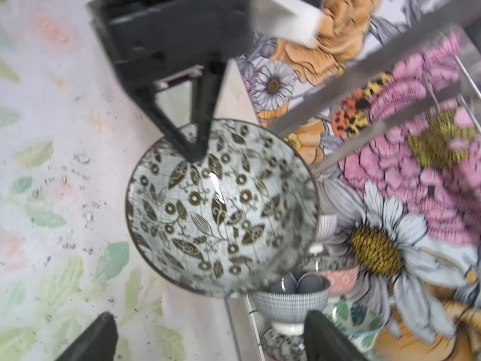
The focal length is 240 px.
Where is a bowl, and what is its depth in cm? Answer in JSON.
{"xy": [223, 215], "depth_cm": 19.4}
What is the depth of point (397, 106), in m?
0.48
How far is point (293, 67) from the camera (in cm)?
63.3
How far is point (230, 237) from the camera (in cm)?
18.5
